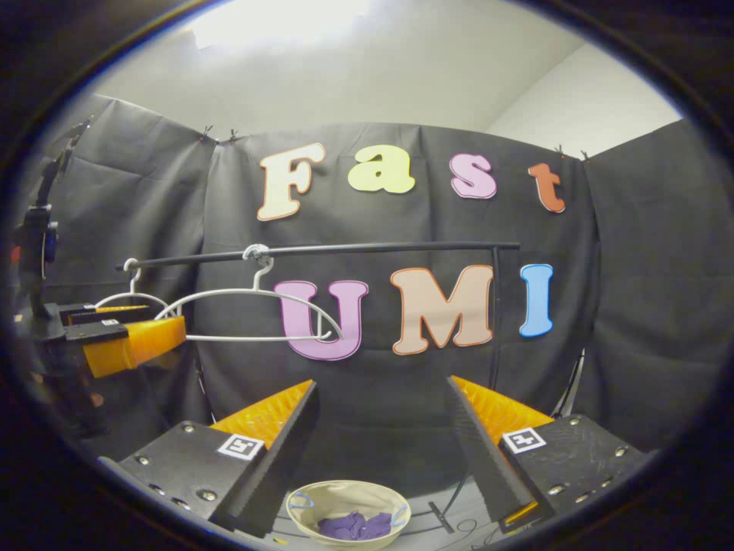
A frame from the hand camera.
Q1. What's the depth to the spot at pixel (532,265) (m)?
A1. Maybe 0.739 m.

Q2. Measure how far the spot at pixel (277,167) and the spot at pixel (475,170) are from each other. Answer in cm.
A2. Around 79.0 cm.

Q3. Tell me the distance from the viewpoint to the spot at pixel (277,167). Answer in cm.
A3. About 85.1 cm from the camera.

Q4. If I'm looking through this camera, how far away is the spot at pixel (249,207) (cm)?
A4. The depth is 82.7 cm.

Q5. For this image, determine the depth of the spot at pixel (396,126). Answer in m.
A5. The spot at pixel (396,126) sits about 0.877 m away.

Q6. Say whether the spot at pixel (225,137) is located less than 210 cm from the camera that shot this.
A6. yes

